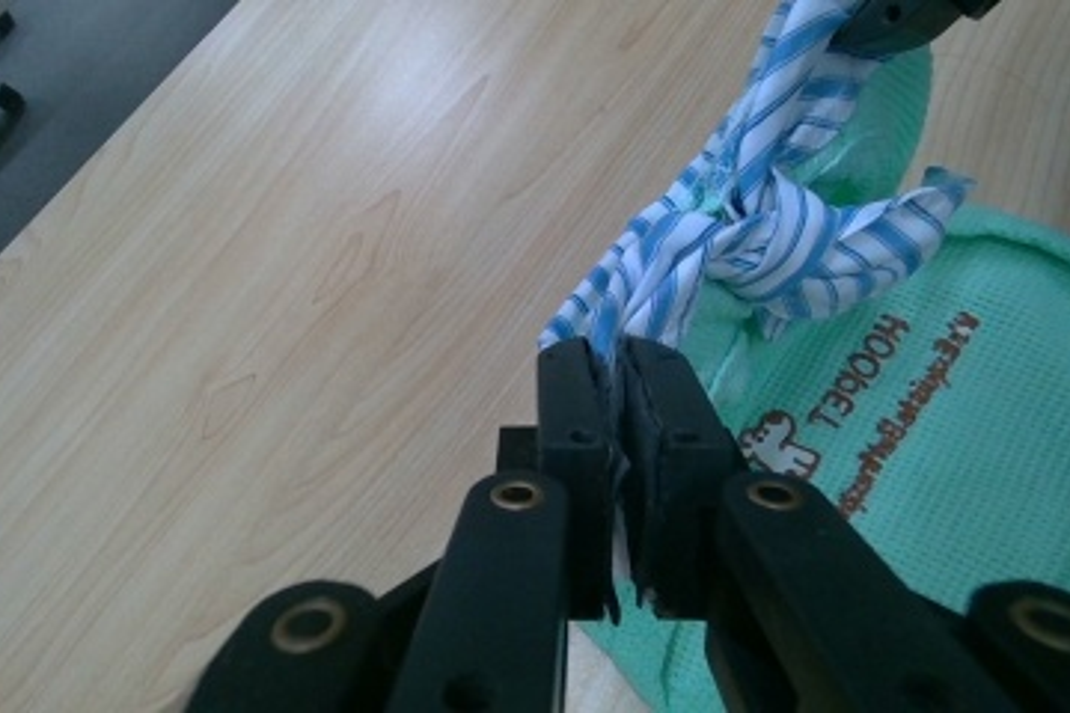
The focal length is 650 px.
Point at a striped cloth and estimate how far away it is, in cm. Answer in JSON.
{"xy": [806, 256], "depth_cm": 10.6}
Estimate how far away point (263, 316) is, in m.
0.27
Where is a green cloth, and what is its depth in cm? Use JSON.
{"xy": [970, 396], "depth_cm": 19.3}
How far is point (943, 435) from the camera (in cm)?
19.1
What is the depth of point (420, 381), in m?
0.24
